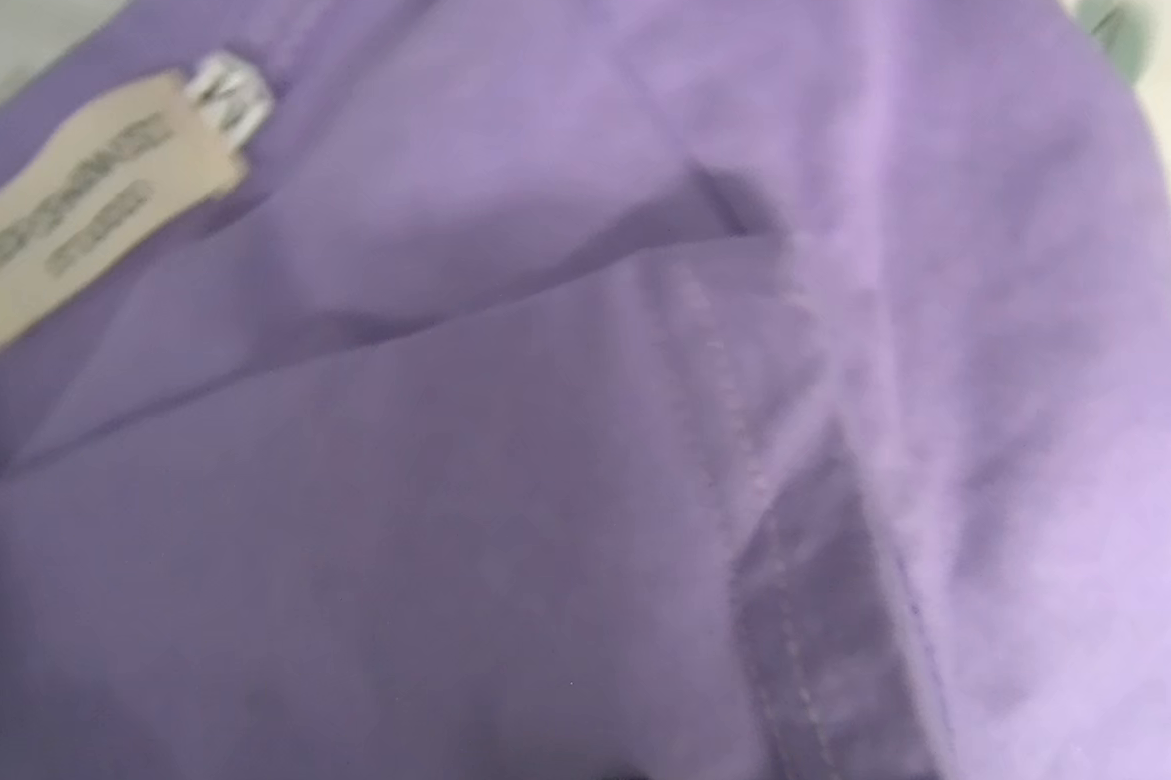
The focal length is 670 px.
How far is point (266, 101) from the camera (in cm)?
9.1
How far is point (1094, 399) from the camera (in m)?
0.10
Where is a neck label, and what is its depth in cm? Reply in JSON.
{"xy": [85, 209], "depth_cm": 8.9}
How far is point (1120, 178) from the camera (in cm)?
9.8
